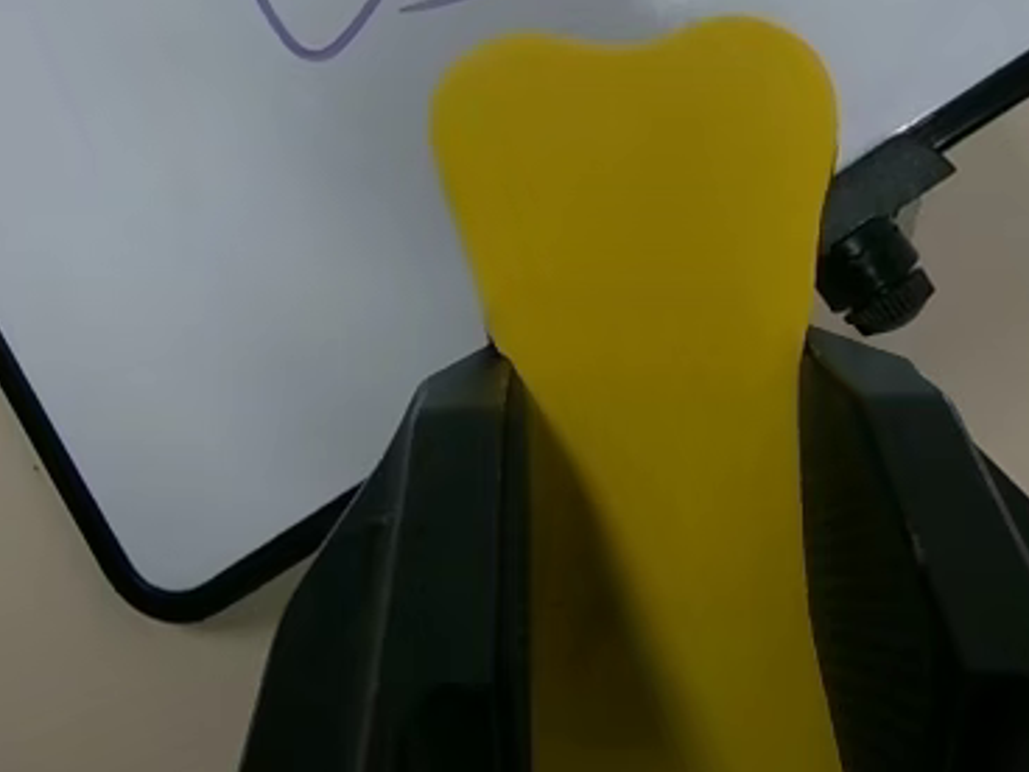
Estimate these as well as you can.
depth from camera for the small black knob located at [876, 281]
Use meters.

0.15

